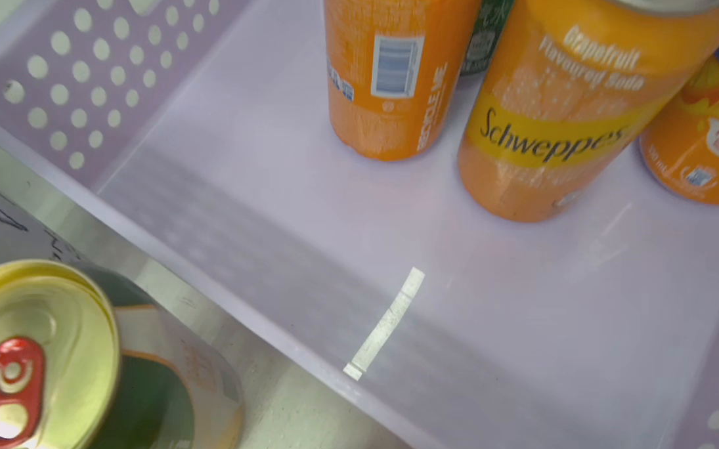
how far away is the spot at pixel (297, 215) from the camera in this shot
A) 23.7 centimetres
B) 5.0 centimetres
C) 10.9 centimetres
A)
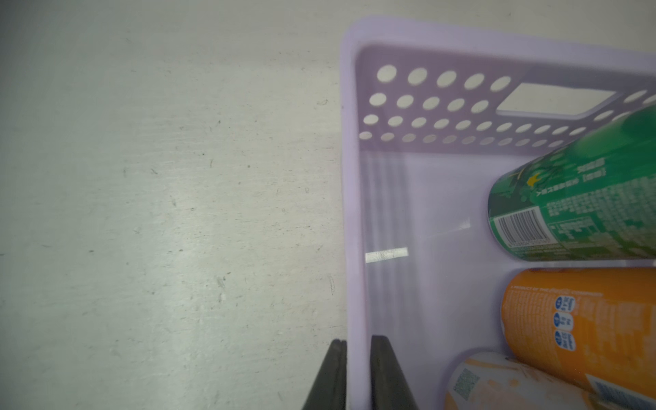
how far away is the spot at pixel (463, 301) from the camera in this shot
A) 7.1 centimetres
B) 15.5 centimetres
B)
